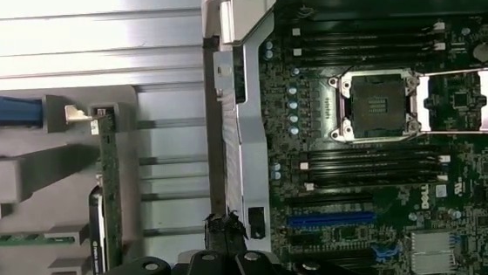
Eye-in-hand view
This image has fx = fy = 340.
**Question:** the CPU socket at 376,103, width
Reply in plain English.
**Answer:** Looks like 8.2 cm.

